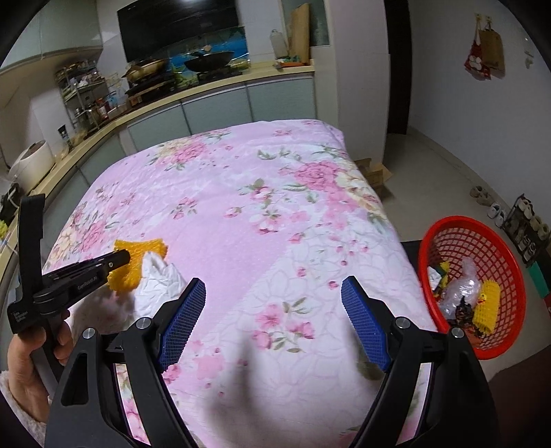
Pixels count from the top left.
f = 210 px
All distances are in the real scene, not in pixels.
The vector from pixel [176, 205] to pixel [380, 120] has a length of 110 centimeters.
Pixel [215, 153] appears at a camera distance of 40 centimeters.
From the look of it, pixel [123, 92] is 107 centimeters from the camera.
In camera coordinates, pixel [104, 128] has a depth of 82 centimeters.
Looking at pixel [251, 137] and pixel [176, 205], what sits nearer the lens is pixel [176, 205].
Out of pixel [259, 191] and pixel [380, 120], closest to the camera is pixel [259, 191].
